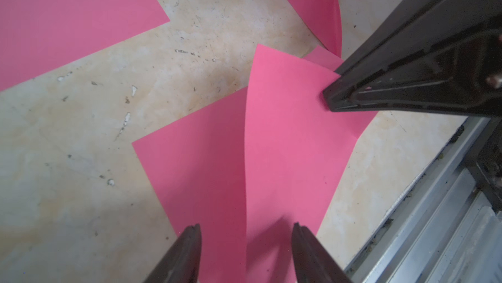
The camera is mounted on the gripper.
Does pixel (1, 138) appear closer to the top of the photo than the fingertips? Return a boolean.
true
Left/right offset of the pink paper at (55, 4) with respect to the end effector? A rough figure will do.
14 centimeters left
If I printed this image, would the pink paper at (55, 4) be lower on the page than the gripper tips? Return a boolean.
false
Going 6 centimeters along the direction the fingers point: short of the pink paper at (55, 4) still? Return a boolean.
true
